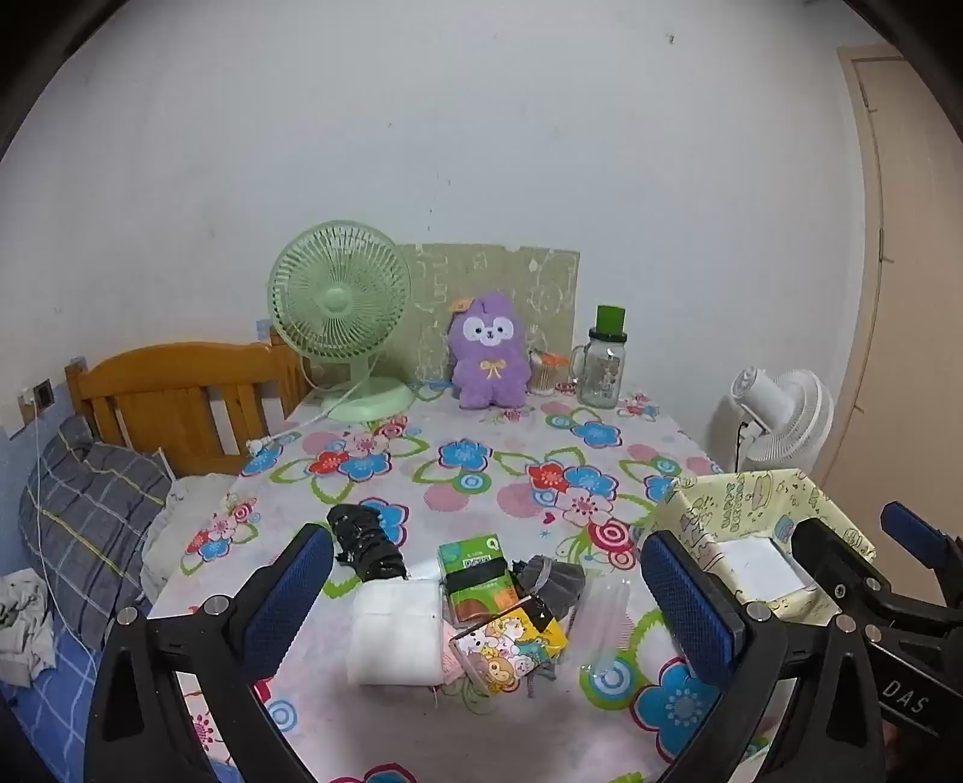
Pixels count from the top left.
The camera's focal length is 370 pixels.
Query: In the camera's view, should the gripper head right or left to get from the green fan to the purple plush?
Result: right
Query: To shift the view from the purple plush toward the green fan, should the camera pan left or right?
Result: left
Query: If a depth cutoff kept only the closer of the green fan and the green packet at (479, 591), would the green fan be kept?
Result: no
